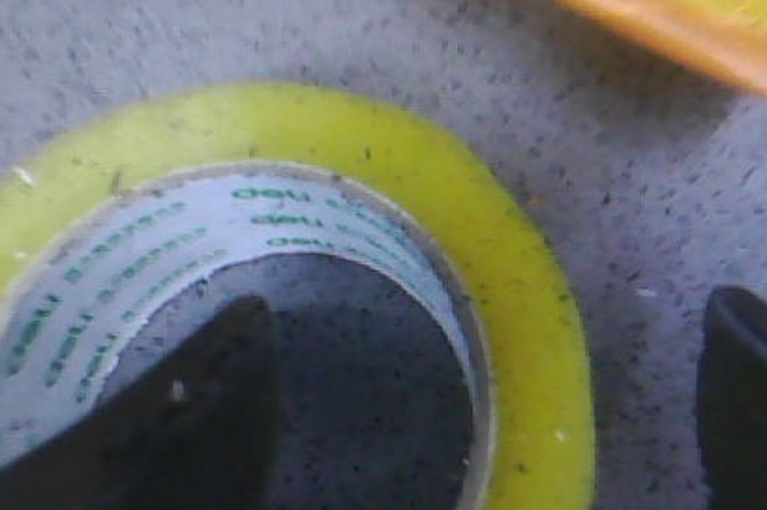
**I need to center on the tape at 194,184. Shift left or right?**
Left.

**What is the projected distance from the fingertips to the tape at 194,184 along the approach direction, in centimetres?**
Roughly 4.4 cm.

